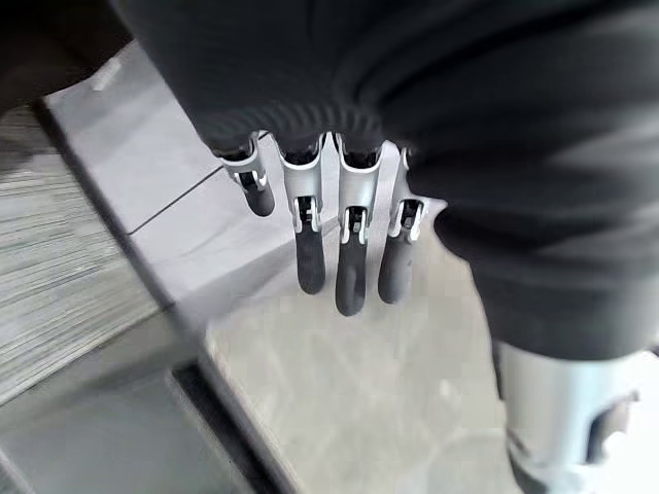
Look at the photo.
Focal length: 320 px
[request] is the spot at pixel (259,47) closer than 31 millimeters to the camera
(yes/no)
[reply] no
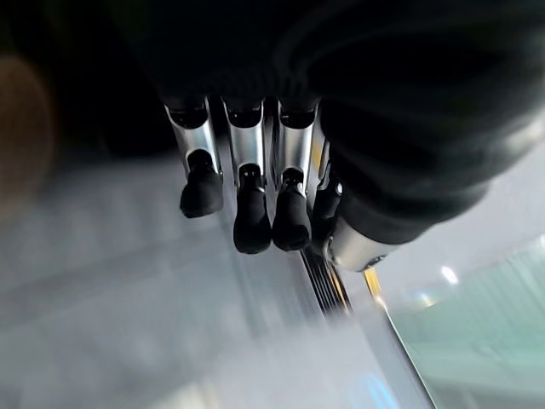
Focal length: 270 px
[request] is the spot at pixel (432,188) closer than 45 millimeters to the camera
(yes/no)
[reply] no
